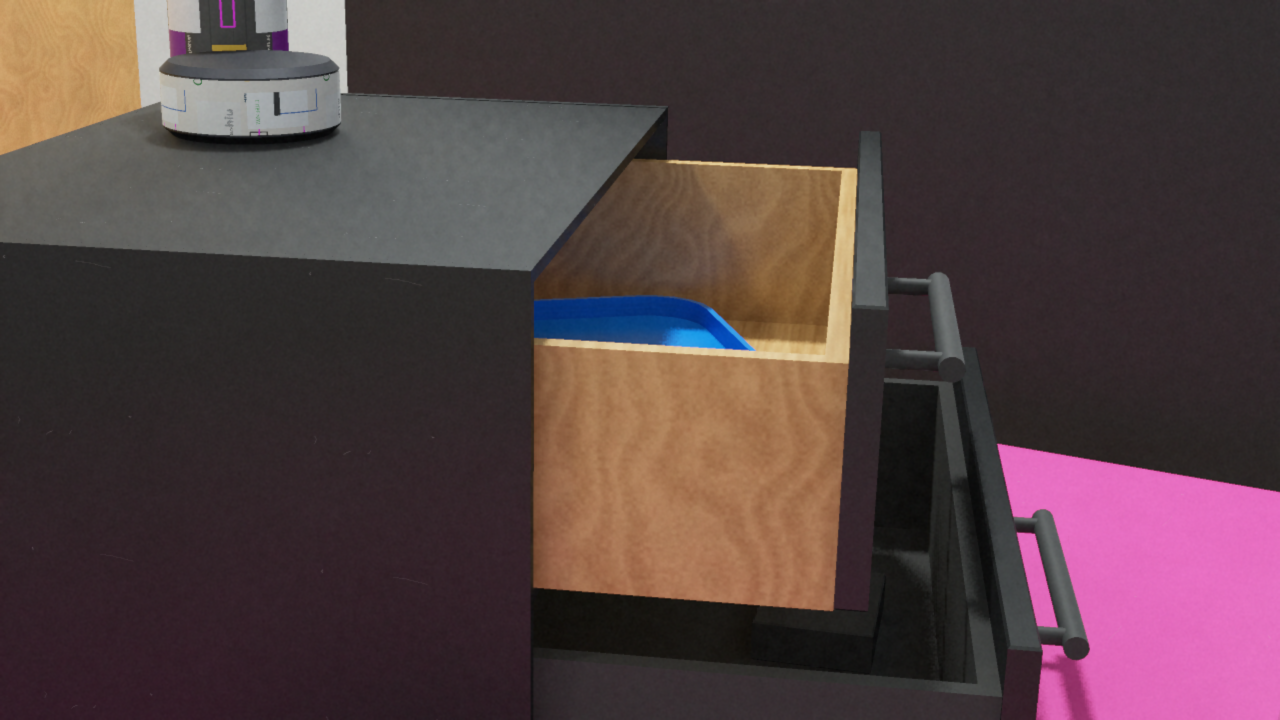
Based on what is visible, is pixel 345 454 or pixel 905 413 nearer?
pixel 345 454

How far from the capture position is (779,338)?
880 millimetres

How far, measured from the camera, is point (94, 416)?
573 millimetres

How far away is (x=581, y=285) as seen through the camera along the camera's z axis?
918mm

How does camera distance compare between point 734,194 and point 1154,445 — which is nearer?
point 734,194

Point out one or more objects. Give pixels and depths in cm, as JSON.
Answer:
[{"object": "can", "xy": [250, 96], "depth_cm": 74.6}]

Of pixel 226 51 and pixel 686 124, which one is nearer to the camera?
pixel 226 51

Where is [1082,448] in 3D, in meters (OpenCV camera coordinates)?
(0.318, 0.064, 1.163)

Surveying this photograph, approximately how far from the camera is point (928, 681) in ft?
1.895

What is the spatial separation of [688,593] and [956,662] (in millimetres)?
158

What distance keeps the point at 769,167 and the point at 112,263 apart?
42.1 centimetres

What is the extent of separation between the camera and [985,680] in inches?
22.81

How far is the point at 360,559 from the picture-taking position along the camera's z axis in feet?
1.887

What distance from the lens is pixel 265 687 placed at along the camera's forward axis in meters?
0.596

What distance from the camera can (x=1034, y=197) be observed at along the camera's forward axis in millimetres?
1132

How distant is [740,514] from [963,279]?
0.650 m

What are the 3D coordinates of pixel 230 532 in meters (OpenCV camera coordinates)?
(-0.147, 0.062, 0.579)

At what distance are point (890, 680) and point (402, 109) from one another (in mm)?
442
